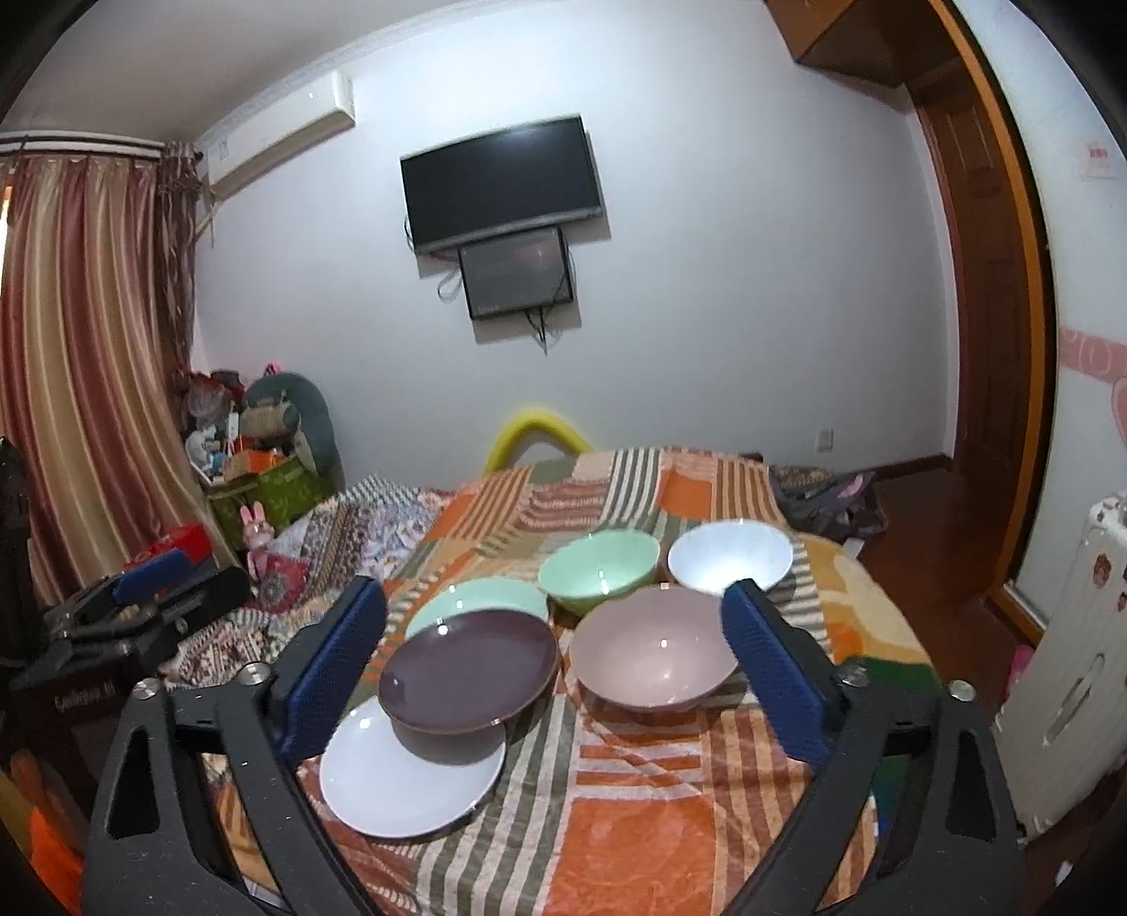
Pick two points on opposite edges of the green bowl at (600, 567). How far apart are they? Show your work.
True size ~ 14.2 cm
Opposite edges: (547, 592), (657, 540)
Size in pixels = sqrt((657 - 547)**2 + (592 - 540)**2) = 122 px
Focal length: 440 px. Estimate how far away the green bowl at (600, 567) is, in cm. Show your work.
Depth = focal length * true size / size in pixels = 440 * 14.2 / 122 = 51.2 cm
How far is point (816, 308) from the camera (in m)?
1.47
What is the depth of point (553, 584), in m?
0.50
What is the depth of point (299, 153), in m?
1.37
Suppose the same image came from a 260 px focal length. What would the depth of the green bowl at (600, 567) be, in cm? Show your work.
Depth = focal length * true size / size in pixels = 260 * 14.2 / 122 = 30.3 cm
